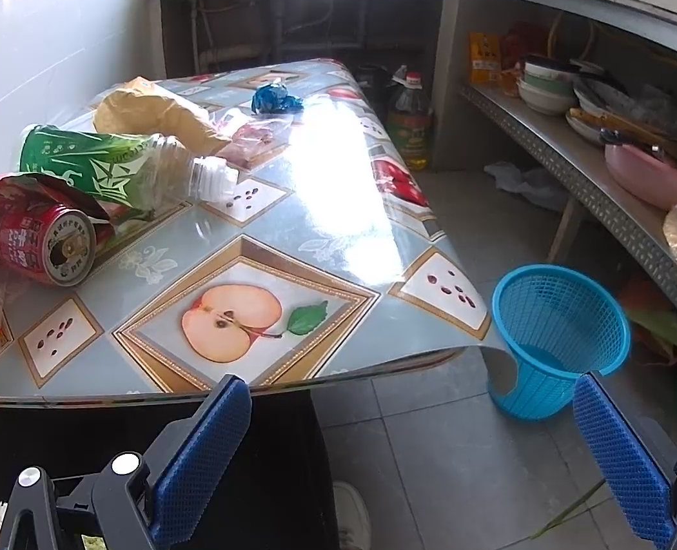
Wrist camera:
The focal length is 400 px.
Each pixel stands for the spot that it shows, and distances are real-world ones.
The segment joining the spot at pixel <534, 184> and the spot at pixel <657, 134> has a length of 606mm.
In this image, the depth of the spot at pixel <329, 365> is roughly 223mm.
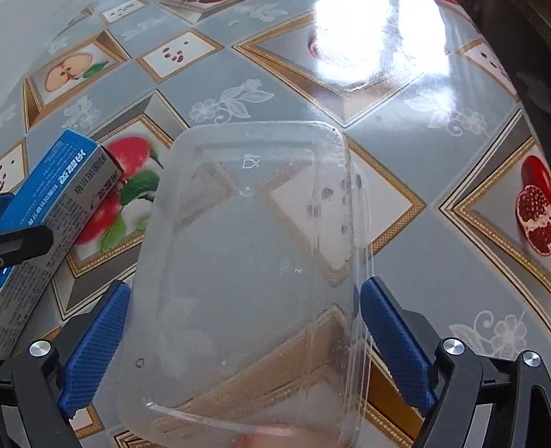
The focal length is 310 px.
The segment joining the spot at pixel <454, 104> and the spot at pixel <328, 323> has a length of 185mm.
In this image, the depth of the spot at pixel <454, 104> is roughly 192mm.
